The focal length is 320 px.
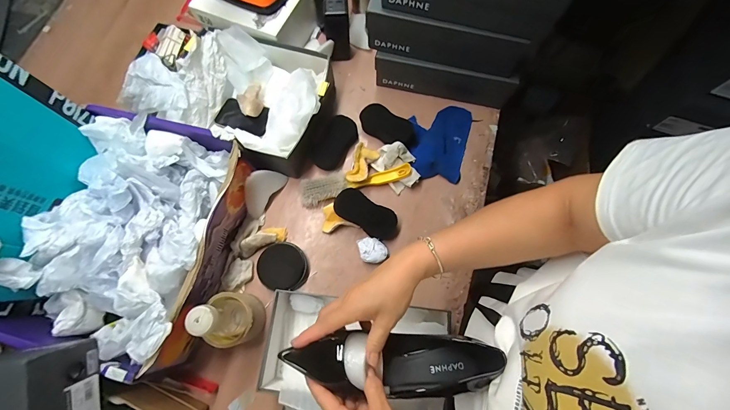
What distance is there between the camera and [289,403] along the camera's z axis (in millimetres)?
475

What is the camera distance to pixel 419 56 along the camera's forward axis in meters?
0.648

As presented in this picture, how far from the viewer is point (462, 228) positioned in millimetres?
369

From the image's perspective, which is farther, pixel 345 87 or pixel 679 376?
pixel 345 87

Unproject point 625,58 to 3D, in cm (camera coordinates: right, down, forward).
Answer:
(69.7, -39.4, 86.1)

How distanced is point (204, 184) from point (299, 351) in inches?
14.24

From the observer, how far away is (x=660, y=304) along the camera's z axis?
19.4cm

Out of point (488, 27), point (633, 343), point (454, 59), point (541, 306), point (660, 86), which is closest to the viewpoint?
point (633, 343)

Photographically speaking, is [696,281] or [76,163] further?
[76,163]

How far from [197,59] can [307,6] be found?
0.908 ft

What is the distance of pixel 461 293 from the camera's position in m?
0.615

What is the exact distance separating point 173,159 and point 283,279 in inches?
11.41

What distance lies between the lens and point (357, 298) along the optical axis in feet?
1.180

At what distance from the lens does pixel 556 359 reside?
0.781ft

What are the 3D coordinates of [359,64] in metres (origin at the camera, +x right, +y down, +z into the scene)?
(-0.012, -0.337, 0.772)

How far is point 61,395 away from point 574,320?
0.575 meters

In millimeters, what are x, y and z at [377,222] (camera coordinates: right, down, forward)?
(25, 34, 637)

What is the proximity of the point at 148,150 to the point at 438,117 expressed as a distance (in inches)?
22.46

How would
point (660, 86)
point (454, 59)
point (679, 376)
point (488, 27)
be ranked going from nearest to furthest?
point (679, 376)
point (488, 27)
point (454, 59)
point (660, 86)

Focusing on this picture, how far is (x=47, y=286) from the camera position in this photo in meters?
0.499

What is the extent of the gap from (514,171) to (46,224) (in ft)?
3.753

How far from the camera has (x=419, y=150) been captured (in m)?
0.676
